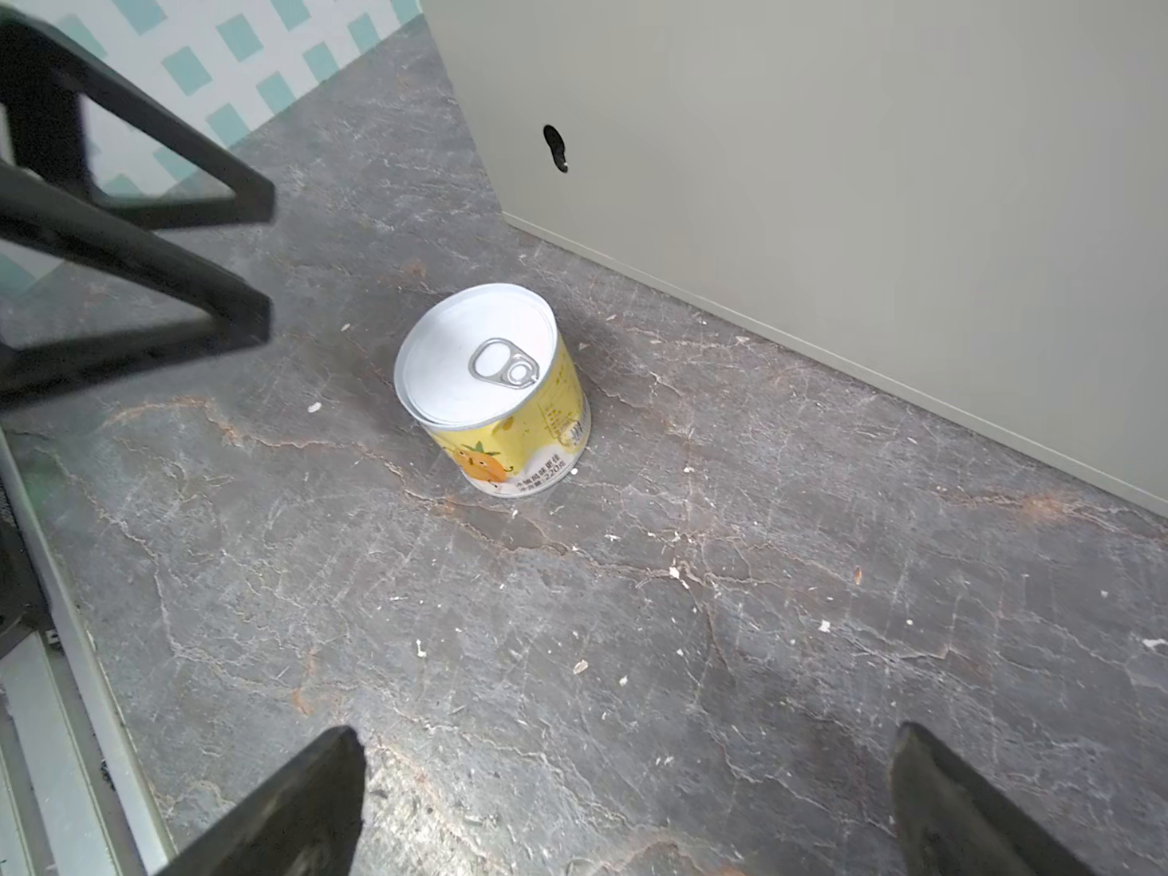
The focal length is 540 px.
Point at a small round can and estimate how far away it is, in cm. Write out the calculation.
Position in the image: (487, 384)
Endpoints: (420, 422), (572, 362)
Size in pixels = sqrt((572 - 420)^2 + (422 - 362)^2) = 163 px
Actual size ≈ 6.9 cm
Distance = focal length * actual size / size in pixels = 540 * 6.9 / 163 = 22.9 cm
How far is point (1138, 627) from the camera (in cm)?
19.7
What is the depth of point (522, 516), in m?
0.265
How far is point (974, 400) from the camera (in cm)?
22.7
